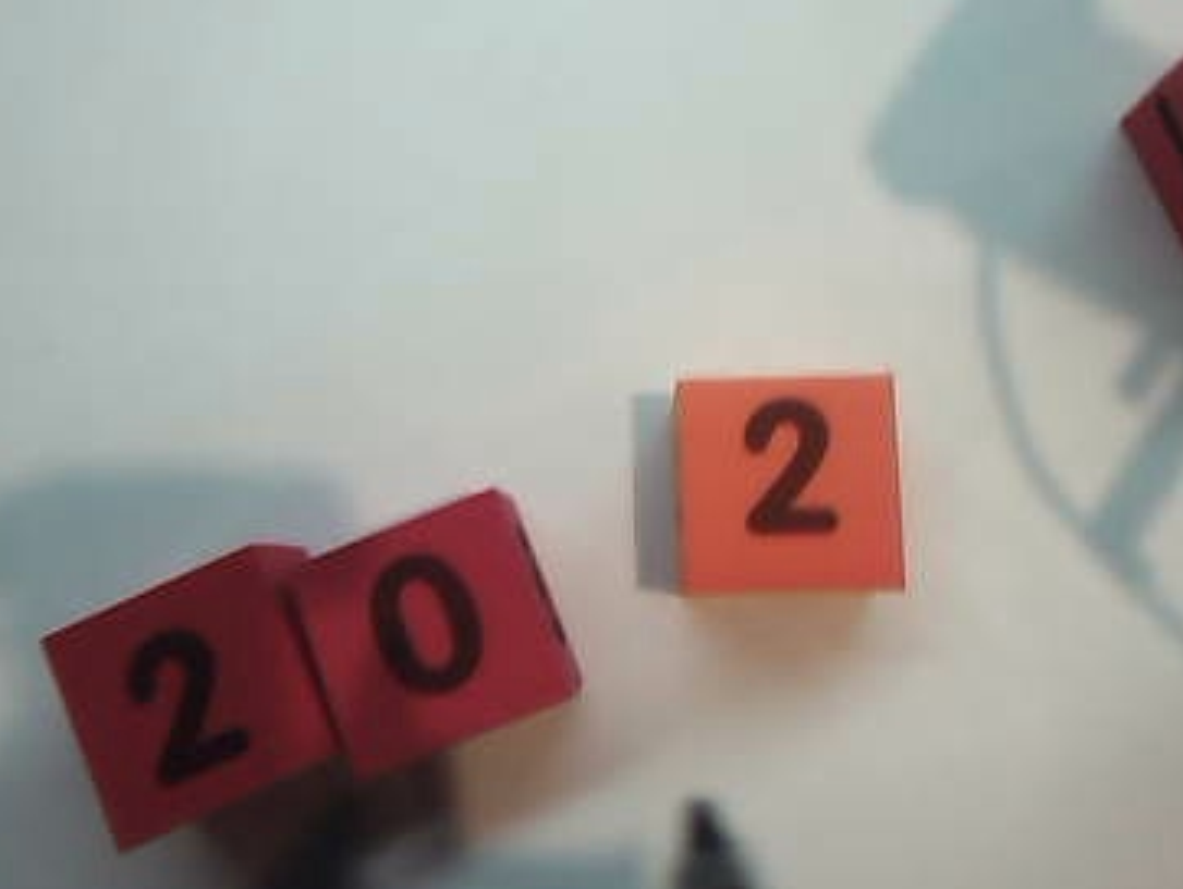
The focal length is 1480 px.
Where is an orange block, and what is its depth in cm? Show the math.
Position in the image: (789, 469)
Edge pixels: (681, 487), (897, 481)
Size in pixels = sqrt((897 - 681)^2 + (487 - 481)^2) = 216 px
Real size: about 4.9 cm
Depth = focal length * real size / size in pixels = 1480 * 4.9 / 216 = 33.6 cm
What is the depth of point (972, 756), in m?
0.37
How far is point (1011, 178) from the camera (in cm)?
40.8
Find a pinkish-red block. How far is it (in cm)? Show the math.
Position in the image: (433, 625)
Edge pixels: (322, 674), (545, 588)
Size in pixels = sqrt((545 - 322)^2 + (674 - 588)^2) = 239 px
Real size: about 5.2 cm
Depth = focal length * real size / size in pixels = 1480 * 5.2 / 239 = 32.2 cm
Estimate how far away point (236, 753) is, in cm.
32.5
